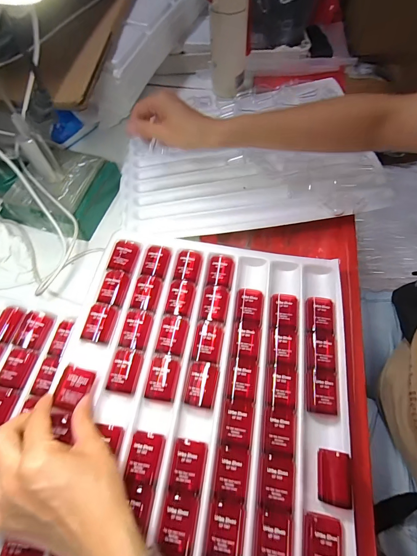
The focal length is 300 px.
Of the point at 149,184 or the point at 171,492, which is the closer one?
the point at 171,492

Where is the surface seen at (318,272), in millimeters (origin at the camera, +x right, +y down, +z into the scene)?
(144, -12, 383)

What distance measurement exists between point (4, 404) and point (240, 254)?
31.1cm

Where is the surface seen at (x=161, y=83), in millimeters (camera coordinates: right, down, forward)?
(-99, -421, 600)

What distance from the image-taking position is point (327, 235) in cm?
41.9

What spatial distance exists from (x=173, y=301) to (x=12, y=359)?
19.3 cm

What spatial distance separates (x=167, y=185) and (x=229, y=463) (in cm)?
36.2

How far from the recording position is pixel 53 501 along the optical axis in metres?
0.229

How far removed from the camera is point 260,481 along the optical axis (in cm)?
28.7

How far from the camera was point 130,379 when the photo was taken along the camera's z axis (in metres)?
0.328

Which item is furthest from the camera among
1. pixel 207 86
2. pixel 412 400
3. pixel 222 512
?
pixel 207 86

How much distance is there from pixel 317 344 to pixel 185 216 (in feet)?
0.788

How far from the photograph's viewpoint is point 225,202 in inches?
16.94

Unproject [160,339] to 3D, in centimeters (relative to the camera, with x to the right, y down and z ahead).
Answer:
(-5.1, 6.3, 33.8)

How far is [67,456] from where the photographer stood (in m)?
0.247

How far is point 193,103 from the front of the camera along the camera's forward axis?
52.3 cm

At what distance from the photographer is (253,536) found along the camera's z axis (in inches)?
10.80

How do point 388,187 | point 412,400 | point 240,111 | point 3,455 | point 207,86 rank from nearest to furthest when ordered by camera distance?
point 3,455 < point 412,400 < point 388,187 < point 240,111 < point 207,86

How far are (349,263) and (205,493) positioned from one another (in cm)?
32.0

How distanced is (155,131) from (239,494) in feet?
1.325

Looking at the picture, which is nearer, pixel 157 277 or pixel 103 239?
pixel 157 277

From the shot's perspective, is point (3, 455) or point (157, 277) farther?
point (157, 277)

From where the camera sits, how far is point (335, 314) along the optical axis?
1.147 feet
